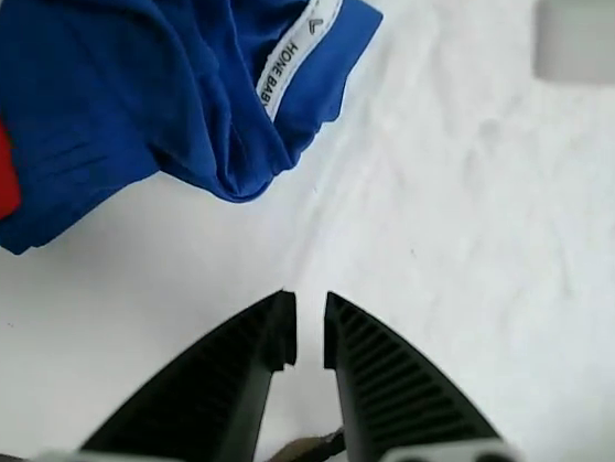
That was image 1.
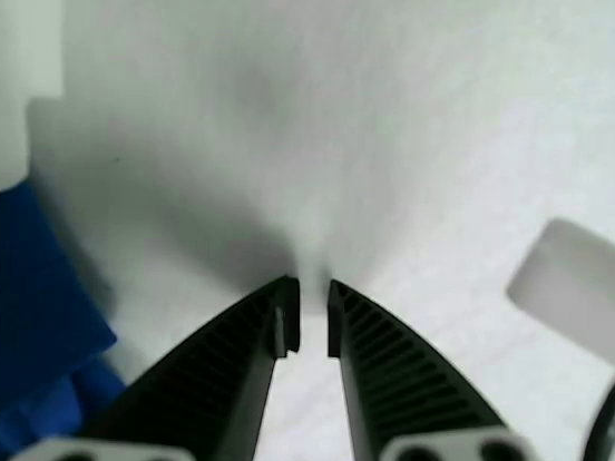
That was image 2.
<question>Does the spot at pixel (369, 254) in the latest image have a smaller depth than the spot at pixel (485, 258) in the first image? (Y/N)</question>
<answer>Y.</answer>
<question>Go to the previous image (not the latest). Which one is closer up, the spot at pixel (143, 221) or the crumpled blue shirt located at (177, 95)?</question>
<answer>The crumpled blue shirt located at (177, 95).</answer>
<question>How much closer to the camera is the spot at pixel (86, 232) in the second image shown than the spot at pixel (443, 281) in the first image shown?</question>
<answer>10.0 cm.</answer>
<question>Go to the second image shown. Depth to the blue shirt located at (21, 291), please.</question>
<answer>Around 11.5 cm.</answer>
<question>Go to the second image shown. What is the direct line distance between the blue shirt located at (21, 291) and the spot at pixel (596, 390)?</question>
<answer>Around 16.6 cm.</answer>
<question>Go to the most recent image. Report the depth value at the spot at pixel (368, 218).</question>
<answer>Around 13.0 cm.</answer>
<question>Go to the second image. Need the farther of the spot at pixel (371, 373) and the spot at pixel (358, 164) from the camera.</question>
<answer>The spot at pixel (358, 164).</answer>
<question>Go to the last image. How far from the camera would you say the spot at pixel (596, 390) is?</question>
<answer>Around 15.8 cm.</answer>
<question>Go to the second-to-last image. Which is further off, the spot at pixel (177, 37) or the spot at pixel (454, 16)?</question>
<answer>The spot at pixel (454, 16).</answer>
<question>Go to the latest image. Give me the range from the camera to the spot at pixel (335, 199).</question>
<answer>Around 12.8 cm.</answer>
